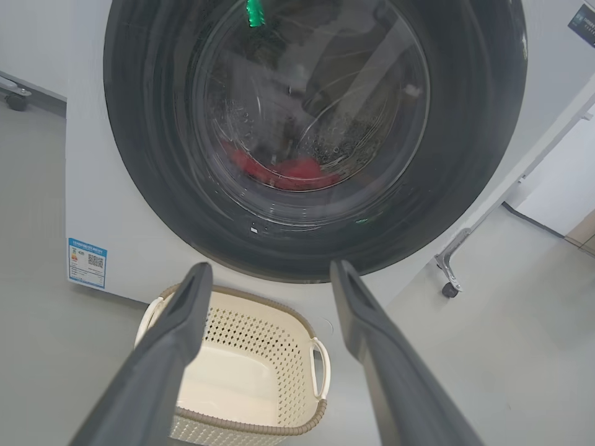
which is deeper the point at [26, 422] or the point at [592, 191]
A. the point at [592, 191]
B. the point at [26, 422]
A. the point at [592, 191]

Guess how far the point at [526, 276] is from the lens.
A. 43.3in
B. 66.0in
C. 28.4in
B. 66.0in

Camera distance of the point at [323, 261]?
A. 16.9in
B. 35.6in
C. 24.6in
A. 16.9in

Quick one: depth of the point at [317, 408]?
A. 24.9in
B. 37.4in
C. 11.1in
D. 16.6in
D. 16.6in

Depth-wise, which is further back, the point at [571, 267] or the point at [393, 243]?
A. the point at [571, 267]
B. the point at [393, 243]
A. the point at [571, 267]

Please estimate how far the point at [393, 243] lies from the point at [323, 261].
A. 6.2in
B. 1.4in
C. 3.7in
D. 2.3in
C. 3.7in

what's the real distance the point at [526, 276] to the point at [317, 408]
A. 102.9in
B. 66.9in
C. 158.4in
B. 66.9in

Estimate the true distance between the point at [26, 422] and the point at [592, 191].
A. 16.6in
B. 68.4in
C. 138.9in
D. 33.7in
C. 138.9in

